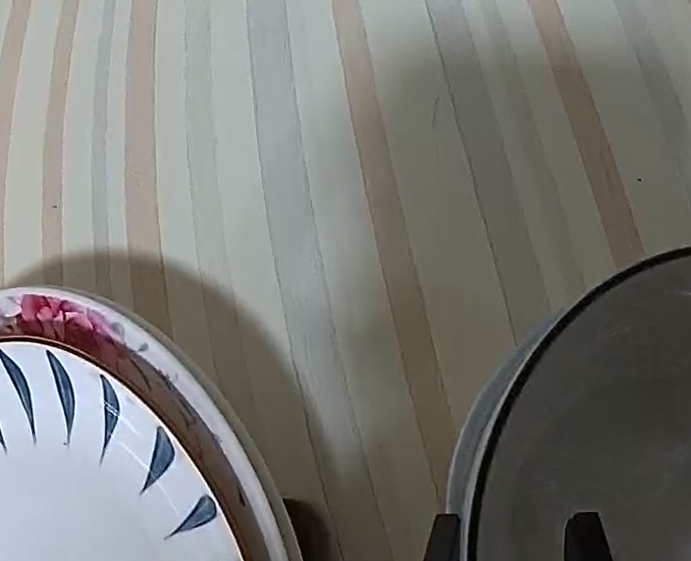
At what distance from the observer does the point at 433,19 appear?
275 mm

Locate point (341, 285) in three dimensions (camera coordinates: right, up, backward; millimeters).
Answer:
(-2, -2, -248)

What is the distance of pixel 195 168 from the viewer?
265 mm

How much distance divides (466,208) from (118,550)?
0.648 feet

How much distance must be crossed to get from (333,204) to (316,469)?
109 mm

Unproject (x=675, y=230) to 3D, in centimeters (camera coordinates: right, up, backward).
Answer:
(14.7, 2.6, -24.3)

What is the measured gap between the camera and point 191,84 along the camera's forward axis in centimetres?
27.6

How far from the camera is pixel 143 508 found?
20.5 cm

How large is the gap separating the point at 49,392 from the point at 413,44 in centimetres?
21.7

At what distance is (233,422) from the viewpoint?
199mm

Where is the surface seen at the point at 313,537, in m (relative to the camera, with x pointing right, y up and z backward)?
(-0.016, -0.100, -0.225)

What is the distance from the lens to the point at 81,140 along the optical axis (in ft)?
0.901

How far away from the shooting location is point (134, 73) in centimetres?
28.1

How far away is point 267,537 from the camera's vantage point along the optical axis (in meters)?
0.185

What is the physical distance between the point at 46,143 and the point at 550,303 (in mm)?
257

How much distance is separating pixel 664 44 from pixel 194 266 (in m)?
0.253

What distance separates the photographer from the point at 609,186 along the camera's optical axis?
0.819 feet

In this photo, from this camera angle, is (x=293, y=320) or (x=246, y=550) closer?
(x=246, y=550)

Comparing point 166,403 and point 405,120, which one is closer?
point 166,403

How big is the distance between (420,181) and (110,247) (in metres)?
0.141
